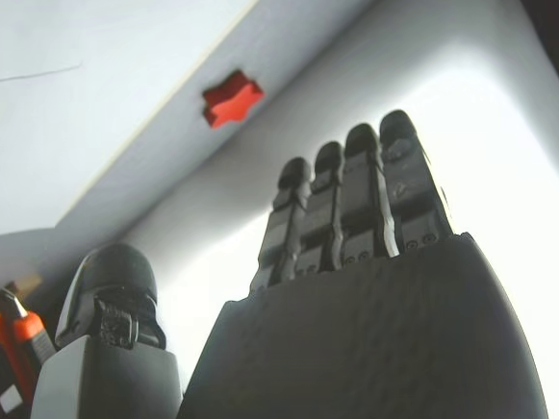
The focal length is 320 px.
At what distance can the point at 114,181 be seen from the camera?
1.040ft

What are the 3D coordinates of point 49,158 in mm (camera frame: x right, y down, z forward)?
(-157, -35, 223)

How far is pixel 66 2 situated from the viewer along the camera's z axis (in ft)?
0.453

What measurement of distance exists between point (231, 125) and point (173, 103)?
0.372 ft

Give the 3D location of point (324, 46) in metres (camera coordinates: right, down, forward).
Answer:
(0.047, -0.169, 0.335)

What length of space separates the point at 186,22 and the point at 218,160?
228 mm

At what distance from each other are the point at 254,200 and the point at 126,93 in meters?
0.217

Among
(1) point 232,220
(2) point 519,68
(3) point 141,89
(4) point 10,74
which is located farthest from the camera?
(1) point 232,220

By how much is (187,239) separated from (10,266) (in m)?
0.193

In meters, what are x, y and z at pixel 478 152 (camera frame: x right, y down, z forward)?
(0.206, -0.059, 0.323)

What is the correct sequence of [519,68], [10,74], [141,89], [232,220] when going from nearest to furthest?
[10,74] < [141,89] < [519,68] < [232,220]

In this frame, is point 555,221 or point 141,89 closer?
point 141,89

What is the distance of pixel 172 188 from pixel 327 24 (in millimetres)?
274

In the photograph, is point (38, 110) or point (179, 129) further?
point (179, 129)

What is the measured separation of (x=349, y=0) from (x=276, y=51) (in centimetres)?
8.0

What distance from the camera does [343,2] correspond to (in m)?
0.282

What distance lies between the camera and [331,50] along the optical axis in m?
0.337

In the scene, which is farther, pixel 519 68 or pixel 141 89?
pixel 519 68

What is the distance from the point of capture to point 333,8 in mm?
281

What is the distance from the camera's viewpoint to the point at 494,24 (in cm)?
29.4

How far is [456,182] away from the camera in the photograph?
1.104ft

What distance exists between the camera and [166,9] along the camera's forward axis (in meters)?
0.173

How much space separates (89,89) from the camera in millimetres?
190
